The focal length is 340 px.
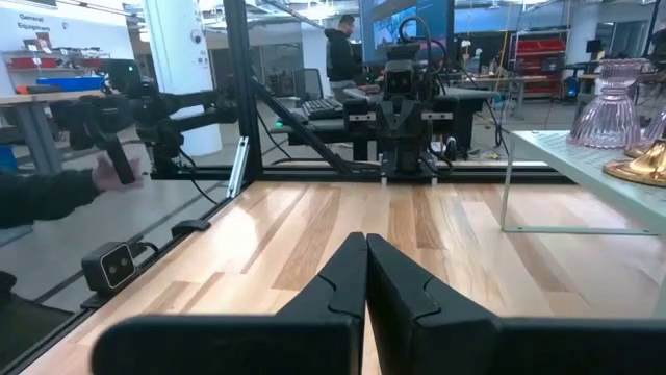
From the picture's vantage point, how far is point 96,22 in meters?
3.592

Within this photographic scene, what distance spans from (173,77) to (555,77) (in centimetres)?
469.2

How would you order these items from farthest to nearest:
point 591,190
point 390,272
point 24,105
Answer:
point 24,105 → point 591,190 → point 390,272

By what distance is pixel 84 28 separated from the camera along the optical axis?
3530 mm

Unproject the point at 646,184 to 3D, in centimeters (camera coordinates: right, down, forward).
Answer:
(23.4, -0.3, 25.1)

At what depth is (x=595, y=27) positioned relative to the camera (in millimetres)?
4240

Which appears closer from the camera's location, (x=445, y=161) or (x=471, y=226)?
(x=471, y=226)

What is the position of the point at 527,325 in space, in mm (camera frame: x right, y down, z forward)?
(20, 14, 35)

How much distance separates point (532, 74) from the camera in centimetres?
445.4

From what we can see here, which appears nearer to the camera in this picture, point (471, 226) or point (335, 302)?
point (335, 302)

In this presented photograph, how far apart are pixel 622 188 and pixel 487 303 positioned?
0.564 feet

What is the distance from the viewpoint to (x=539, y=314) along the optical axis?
13.33 inches

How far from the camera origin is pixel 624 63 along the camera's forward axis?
1.168 ft

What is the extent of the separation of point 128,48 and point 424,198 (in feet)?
14.318

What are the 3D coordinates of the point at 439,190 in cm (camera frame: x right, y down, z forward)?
(21.2, 0.1, 68.2)

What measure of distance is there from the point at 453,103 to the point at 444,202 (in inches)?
7.05

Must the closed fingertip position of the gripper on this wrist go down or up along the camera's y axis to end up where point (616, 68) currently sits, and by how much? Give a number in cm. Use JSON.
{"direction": "up", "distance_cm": 14.8}

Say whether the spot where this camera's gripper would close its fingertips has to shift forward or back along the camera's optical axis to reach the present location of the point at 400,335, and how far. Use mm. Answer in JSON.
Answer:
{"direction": "back", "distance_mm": 42}

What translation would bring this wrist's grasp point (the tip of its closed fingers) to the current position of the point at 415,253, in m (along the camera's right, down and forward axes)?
(0.100, 0.068, 0.349)

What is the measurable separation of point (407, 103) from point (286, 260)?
318mm

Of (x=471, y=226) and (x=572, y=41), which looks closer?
(x=471, y=226)

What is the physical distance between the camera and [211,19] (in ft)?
11.926

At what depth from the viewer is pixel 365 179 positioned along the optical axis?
0.747 m

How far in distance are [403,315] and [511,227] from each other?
0.521 meters

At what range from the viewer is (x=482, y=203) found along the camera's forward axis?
611 mm

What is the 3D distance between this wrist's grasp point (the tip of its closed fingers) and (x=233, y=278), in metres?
0.351

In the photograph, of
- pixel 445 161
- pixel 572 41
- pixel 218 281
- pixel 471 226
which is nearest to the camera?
pixel 218 281
